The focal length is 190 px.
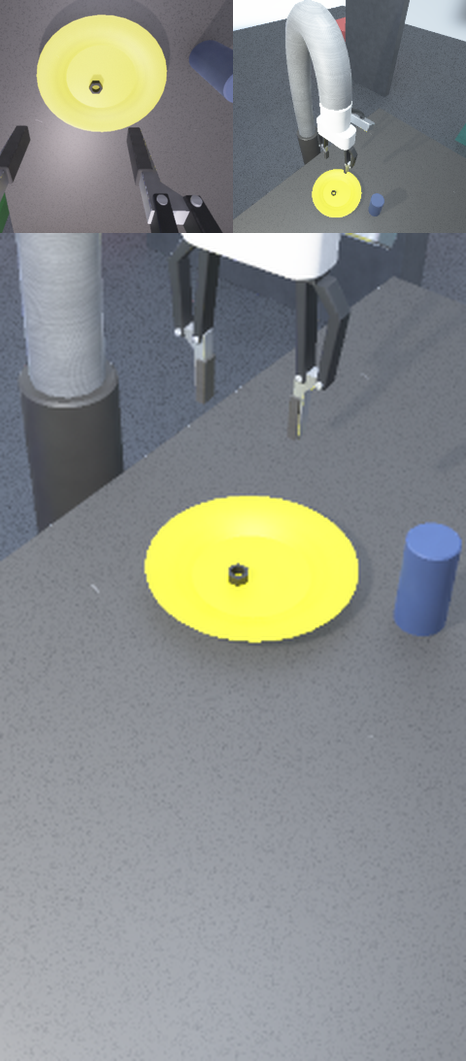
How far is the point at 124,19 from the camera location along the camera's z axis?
195 millimetres

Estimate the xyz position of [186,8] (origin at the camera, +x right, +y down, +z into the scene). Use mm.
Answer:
(76, -119, 210)

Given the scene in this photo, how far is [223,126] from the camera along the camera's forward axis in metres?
0.32

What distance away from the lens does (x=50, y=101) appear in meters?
0.25

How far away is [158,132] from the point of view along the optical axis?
1.051 ft

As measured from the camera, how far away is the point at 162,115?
0.30 metres

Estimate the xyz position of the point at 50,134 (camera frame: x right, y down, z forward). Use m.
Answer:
(-0.109, 0.029, 0.304)

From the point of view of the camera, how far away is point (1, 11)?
0.19m

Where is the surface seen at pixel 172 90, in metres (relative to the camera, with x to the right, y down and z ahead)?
(0.075, -0.037, 0.274)

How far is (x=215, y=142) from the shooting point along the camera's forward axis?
1.128 feet

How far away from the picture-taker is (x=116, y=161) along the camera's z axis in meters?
0.35

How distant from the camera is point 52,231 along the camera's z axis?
0.50 m
